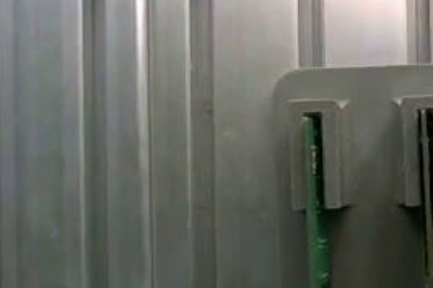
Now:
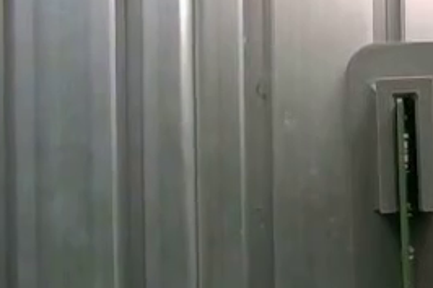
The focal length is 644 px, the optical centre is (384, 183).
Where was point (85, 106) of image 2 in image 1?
[57, 121]
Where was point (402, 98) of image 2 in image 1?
[311, 116]
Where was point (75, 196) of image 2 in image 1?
[49, 195]
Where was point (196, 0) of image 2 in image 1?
[150, 32]
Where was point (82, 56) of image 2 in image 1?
[54, 78]
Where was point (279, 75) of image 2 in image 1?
[219, 95]
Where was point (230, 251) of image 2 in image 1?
[178, 242]
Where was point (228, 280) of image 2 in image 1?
[177, 266]
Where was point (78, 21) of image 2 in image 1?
[52, 50]
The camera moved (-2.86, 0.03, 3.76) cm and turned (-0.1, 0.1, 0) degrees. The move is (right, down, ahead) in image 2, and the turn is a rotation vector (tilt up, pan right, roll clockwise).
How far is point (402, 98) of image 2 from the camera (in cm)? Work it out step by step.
Match in image 1: (311, 116)
Lens distortion: small
Without the rotation = (311, 116) rotated by (0.1, -0.1, 0) degrees = (310, 115)
Disparity in x = 310 - 402 = -92 px
Pixels from centre = 310 - 384 = -74 px
Depth = (focal length * move right - pixels from centre * move ahead) / disparity = (644 * (-2.86) - (-74) * 3.76) / (-92) = (-1841.84 - (-278.24)) / (-92) = -1563.6 / (-92) = 17.0 cm
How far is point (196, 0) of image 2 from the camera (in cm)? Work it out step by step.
Match in image 1: (150, 32)
Lens distortion: small
Without the rotation = (150, 32) rotated by (0.1, -0.1, 0) degrees = (149, 31)
Disparity in x = 149 - 196 = -47 px
Pixels from centre = 149 - 384 = -235 px
Depth = (focal length * move right - pixels from centre * move ahead) / disparity = (644 * (-2.86) - (-235) * 3.76) / (-47) = (-1841.84 - (-883.6)) / (-47) = -958.24 / (-47) = 20.4 cm
